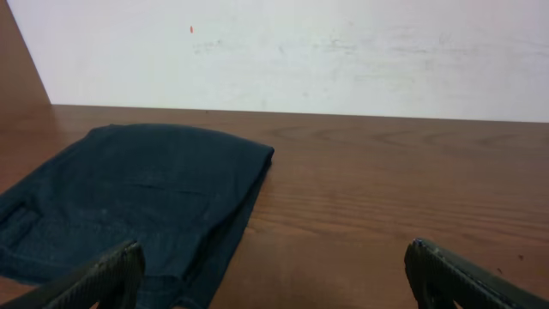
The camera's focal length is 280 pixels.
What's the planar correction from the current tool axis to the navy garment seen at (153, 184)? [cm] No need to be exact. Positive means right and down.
-14, 10
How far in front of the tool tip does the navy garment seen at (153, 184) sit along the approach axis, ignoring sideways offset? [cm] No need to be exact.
20
